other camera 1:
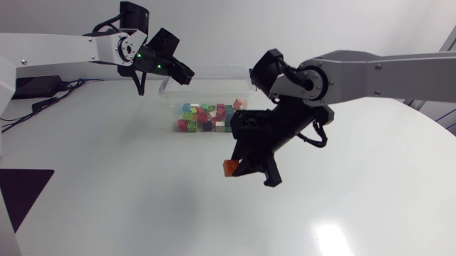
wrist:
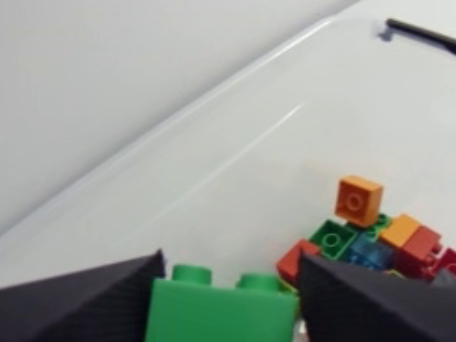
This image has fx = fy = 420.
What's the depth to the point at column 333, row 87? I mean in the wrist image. Approx. 19.8 in.
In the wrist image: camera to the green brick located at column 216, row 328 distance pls Approx. 3.3 in.
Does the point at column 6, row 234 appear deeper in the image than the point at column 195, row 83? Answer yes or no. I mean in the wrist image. No.
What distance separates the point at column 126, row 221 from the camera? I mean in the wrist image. Approx. 16.6 in.
